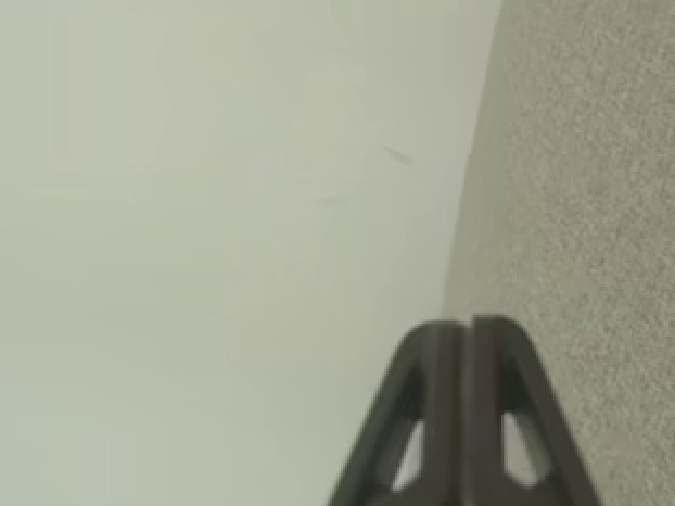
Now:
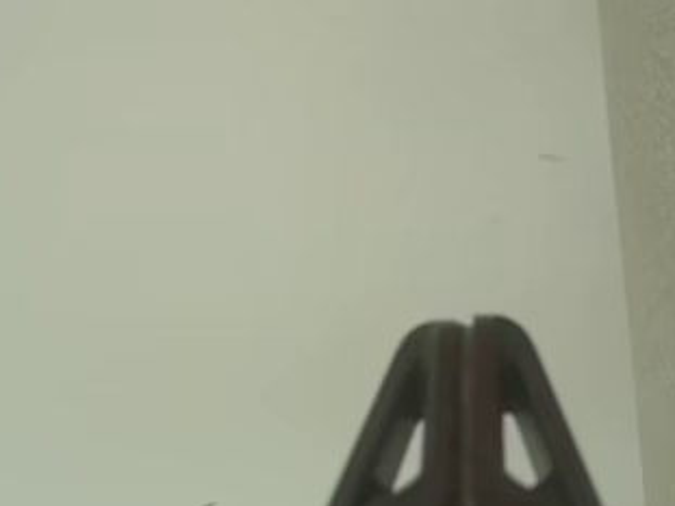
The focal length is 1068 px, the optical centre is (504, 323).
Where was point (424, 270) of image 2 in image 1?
[253, 221]
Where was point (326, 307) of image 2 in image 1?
[142, 227]
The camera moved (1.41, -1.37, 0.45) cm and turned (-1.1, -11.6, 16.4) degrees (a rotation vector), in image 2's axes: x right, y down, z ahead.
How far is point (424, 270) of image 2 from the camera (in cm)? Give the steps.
Match in image 1: (253, 221)
Lens distortion: small
Without the rotation = (253, 221) rotated by (1.1, 11.6, -16.4) degrees = (450, 246)
Parallax in x = 450 - 424 = 26 px
Pixels from centre = 450 - 504 = -54 px
Depth = (focal length * move right - pixels from centre * move ahead) / parallax = (1068 * 1.41 - (-54) * 0.45) / 26 = (1505.88 - (-24.3)) / 26 = 1530.18 / 26 = 58.9 cm
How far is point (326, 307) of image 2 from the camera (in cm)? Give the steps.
Match in image 1: (142, 227)
Lens distortion: small
Without the rotation = (142, 227) rotated by (1.1, 11.6, -16.4) degrees = (353, 283)
Parallax in x = 353 - 326 = 27 px
Pixels from centre = 353 - 504 = -151 px
Depth = (focal length * move right - pixels from centre * move ahead) / parallax = (1068 * 1.41 - (-151) * 0.45) / 27 = (1505.88 - (-67.95)) / 27 = 1573.83 / 27 = 58.3 cm
